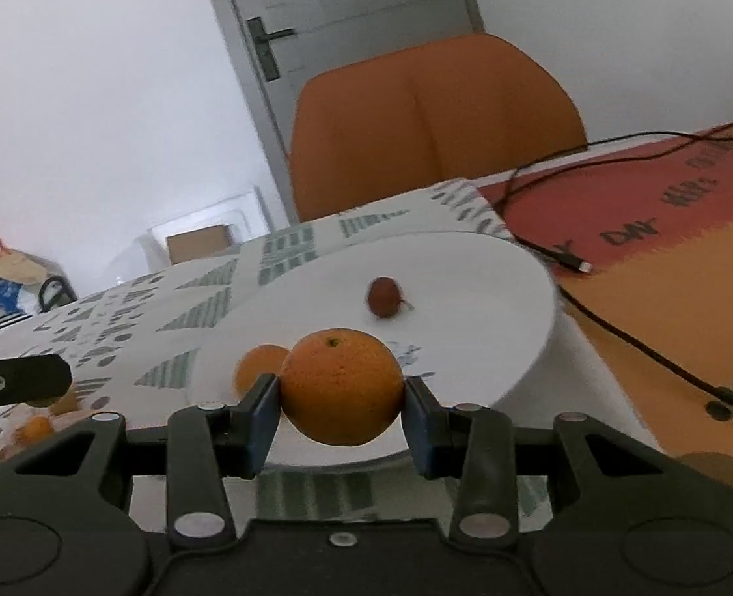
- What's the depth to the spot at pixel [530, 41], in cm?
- 122.0 cm
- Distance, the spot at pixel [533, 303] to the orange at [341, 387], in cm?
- 14.8 cm
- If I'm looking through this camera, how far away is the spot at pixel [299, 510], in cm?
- 20.6 cm
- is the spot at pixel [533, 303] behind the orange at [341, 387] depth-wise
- yes
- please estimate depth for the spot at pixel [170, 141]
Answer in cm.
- 160.3 cm
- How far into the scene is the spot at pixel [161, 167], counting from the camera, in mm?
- 1640 mm
